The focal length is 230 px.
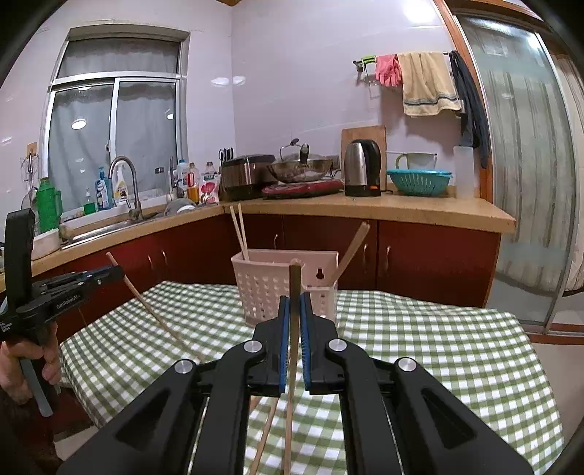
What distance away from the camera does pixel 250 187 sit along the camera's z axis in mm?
1106

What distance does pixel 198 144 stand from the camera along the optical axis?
4.654 feet

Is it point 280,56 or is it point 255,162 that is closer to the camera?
point 255,162

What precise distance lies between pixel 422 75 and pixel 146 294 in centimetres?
143.2

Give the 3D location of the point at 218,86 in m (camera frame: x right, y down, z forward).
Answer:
(-0.622, -1.315, 1.426)

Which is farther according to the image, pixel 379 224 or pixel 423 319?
pixel 379 224

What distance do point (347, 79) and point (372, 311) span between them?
1.236 metres

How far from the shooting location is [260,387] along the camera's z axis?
0.066 metres

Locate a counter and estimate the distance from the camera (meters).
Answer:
(365, 208), 0.612 meters

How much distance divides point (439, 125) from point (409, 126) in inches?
6.49

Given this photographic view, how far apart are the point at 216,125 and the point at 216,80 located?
0.443 metres

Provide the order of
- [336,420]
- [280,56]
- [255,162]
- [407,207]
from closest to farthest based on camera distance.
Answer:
[336,420], [407,207], [255,162], [280,56]

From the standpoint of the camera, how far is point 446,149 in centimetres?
82.6

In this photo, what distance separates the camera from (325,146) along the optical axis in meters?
1.231

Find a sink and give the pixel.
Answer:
(110,227)

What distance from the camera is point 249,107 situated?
1.482 meters

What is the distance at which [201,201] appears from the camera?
1236 millimetres

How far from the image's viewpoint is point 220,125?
5.030ft

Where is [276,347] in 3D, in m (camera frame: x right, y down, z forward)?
(-0.007, 0.041, 0.083)
